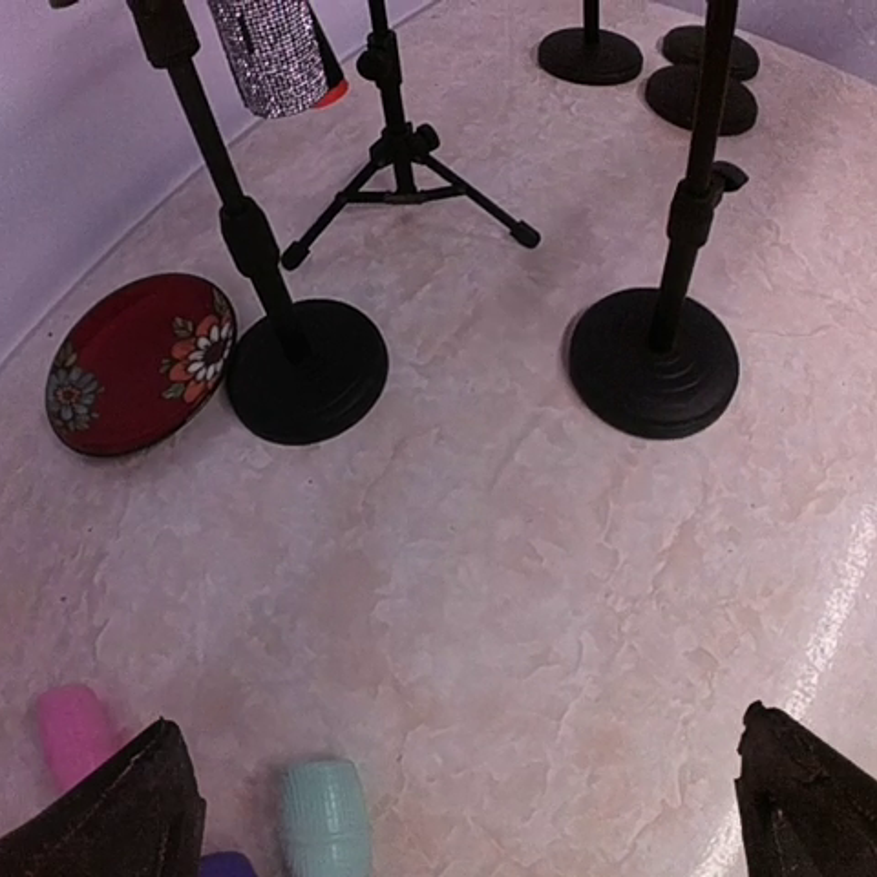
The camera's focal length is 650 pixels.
1. Which way should the camera pan to bring the red flowered plate near (137, 366) to the centre of the view, right or left?
left
2. Moving the red flowered plate near (137, 366) the greatest distance sideways to touch a side border, which border, left or right, would it touch?
right
3. Starting at the middle of the photo, does the path to the black stand near (653, 366) head away from or towards the left border?
away from
